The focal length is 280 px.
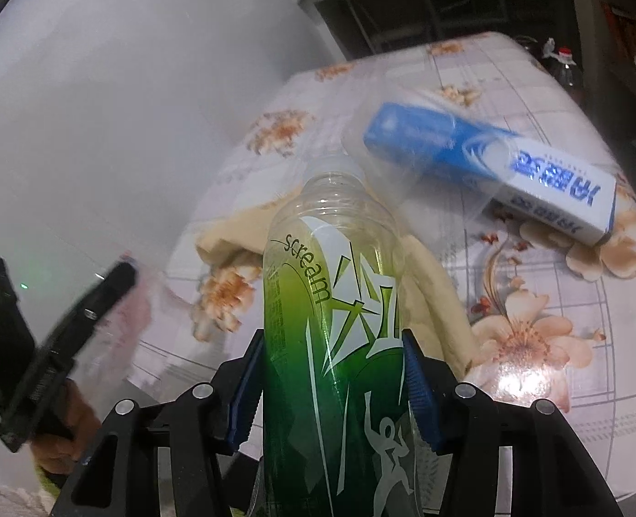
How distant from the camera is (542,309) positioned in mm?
130

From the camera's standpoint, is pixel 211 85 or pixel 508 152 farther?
pixel 211 85

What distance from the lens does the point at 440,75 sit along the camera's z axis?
352 mm

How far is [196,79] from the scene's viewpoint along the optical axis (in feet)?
1.53

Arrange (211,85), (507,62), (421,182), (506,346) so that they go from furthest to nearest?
(211,85) > (507,62) > (421,182) > (506,346)

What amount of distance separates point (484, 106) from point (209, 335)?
0.41 metres

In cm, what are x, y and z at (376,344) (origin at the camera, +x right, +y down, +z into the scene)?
(2.0, 2.9, 9.0)

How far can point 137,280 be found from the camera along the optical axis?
151 millimetres

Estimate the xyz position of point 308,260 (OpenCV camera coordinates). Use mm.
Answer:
(-3, 1, 102)

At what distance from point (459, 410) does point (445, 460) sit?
6.8 cm

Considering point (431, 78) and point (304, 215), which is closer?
point (304, 215)

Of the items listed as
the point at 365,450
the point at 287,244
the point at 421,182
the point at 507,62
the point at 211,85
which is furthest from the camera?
the point at 211,85

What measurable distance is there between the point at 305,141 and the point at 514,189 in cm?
32.8

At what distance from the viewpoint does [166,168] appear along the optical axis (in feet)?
1.42

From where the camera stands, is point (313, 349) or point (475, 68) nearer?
point (313, 349)

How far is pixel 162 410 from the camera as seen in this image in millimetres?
68

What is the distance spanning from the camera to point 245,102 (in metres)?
0.59

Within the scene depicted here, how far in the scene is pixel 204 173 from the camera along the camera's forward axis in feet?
1.64

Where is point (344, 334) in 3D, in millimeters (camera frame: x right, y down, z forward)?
(8, 24, 89)

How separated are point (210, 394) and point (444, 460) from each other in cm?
11.3

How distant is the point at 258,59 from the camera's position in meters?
0.62

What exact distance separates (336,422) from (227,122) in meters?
0.62

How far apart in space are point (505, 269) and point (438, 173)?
0.09 m
